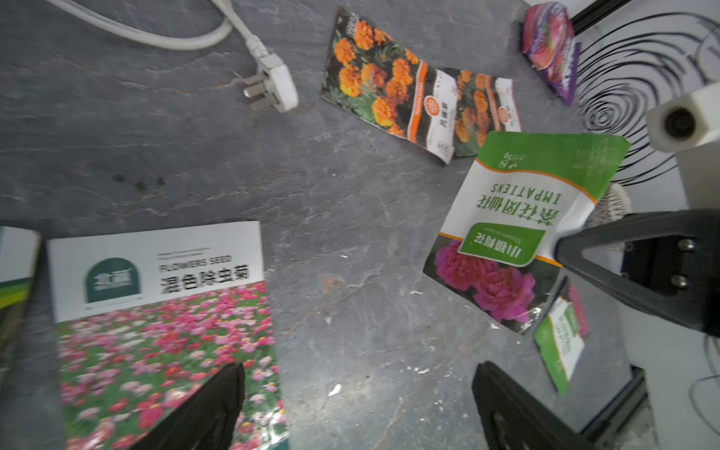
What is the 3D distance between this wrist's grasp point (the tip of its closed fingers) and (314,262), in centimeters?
12.7

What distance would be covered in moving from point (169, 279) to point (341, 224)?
5.22 inches

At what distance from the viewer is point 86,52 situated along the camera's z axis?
160 mm

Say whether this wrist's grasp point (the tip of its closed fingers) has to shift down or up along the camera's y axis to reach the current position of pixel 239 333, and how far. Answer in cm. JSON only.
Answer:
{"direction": "down", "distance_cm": 2.0}

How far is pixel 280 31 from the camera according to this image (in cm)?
22.8

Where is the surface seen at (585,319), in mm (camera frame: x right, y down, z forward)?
(398, 149, 437)

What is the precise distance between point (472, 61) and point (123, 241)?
0.452 meters

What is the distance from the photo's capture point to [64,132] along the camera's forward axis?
0.494ft

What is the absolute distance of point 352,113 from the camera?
25.4 cm

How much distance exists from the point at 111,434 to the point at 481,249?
0.267m

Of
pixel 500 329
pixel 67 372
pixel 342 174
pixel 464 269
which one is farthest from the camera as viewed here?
pixel 500 329

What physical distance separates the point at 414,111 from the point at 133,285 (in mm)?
290

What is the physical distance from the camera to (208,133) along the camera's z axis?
18.9 cm

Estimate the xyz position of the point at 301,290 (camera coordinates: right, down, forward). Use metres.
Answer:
(-0.046, 0.048, 0.207)

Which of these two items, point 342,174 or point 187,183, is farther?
point 342,174

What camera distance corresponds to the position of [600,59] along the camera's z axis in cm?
57.0

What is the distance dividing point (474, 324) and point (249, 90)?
1.070 feet

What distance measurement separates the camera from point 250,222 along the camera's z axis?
0.192 meters

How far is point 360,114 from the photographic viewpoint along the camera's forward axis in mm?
259

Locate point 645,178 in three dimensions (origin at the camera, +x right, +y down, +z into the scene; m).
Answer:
(0.592, -0.096, 0.517)

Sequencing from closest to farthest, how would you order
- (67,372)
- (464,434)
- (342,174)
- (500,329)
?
(67,372), (342,174), (464,434), (500,329)

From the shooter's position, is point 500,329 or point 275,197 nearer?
point 275,197

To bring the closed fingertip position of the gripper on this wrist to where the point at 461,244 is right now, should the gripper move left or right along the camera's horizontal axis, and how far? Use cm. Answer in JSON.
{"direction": "right", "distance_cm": 9.0}

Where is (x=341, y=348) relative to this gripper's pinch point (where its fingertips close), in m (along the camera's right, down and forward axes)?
(-0.014, 0.047, 0.121)

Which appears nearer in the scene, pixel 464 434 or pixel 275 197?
pixel 275 197

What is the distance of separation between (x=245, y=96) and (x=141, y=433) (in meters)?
0.224

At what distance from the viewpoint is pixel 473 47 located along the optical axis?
378mm
